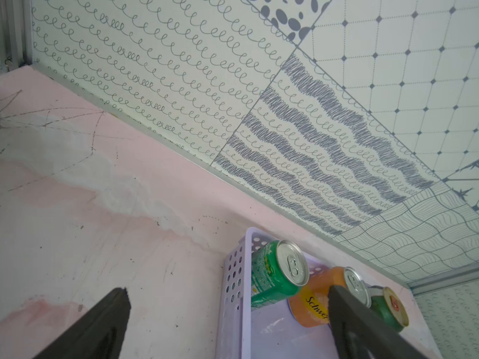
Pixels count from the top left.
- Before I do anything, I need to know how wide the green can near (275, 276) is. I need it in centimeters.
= 7
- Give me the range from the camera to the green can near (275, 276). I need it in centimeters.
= 25
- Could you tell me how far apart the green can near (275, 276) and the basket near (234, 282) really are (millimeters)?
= 68
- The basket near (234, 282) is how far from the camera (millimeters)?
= 289
